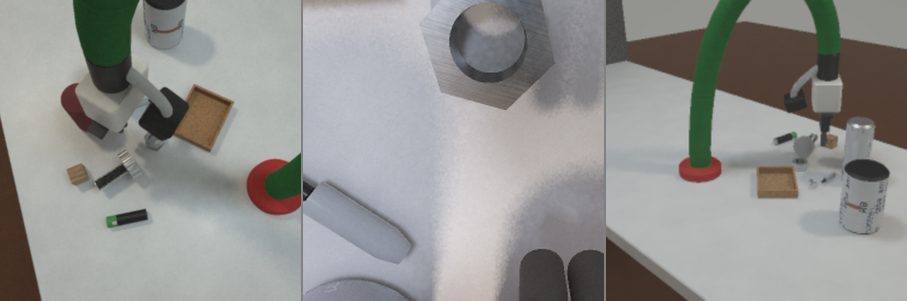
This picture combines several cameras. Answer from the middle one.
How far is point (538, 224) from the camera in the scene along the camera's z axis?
15.3 cm

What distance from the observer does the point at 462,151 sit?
14.7cm

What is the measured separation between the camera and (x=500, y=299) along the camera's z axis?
0.541 feet

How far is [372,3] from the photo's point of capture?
135 millimetres

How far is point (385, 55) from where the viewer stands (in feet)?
0.459

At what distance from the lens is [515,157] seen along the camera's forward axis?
0.146 meters

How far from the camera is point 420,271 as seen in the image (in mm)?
164

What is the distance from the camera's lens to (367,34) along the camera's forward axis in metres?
0.139
